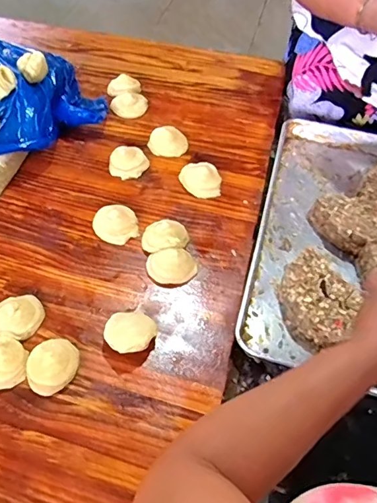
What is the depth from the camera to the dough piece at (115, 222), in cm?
83.1
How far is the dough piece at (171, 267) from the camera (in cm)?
77.6
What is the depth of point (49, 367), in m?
0.650
